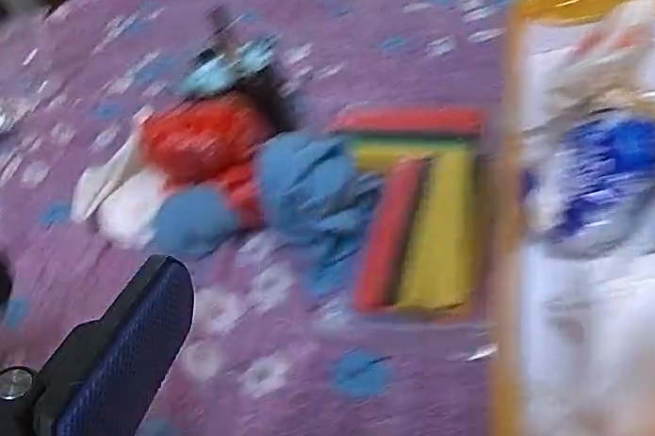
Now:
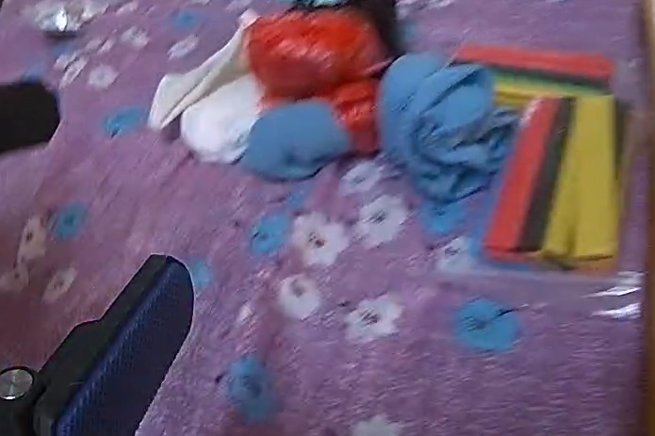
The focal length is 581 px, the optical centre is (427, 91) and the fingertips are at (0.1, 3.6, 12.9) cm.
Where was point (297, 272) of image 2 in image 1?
[200, 340]
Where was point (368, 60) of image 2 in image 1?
[248, 142]
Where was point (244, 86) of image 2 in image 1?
[149, 175]
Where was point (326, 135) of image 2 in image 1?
[216, 216]
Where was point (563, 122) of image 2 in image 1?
[422, 182]
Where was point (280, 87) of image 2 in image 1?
[176, 175]
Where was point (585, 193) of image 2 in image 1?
[441, 247]
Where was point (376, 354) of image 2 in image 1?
[267, 406]
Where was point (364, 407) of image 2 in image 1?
out of view
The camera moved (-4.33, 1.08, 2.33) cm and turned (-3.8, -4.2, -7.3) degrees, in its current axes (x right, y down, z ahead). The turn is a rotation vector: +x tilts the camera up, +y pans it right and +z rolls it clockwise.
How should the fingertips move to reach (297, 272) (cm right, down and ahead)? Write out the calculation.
Match in image 1: (200, 340)
Lens distortion: too large to triangulate
Depth by eye ≈ 21.2 cm
Right of the camera ≈ -5.0 cm
Down from the camera ≈ 7.0 cm
From the fingertips = (right, down, depth) − fingertips = (-5.0, 7.0, 21.2) − (0.1, 3.6, 12.9) = (-5.1, 3.4, 8.3) cm
Between the fingers? no
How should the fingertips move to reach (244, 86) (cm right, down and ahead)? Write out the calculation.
Match in image 1: (149, 175)
Lens distortion: too large to triangulate
Depth by eye ≈ 27.6 cm
Right of the camera ≈ -9.0 cm
Down from the camera ≈ -0.3 cm
From the fingertips = (right, down, depth) − fingertips = (-9.0, -0.3, 27.6) − (0.1, 3.6, 12.9) = (-9.1, -3.9, 14.7) cm
Between the fingers? no
